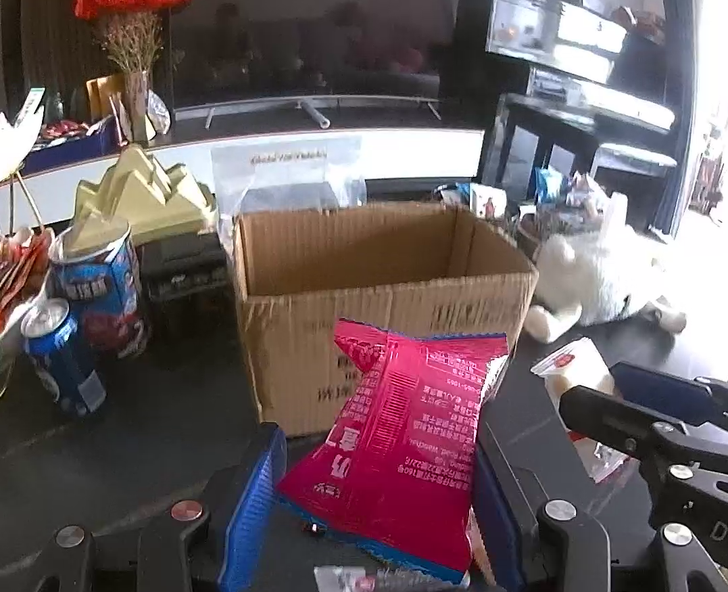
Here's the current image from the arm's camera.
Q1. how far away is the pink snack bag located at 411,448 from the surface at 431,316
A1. 211mm

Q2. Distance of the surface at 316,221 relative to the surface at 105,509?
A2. 334mm

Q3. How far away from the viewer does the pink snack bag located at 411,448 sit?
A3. 102mm

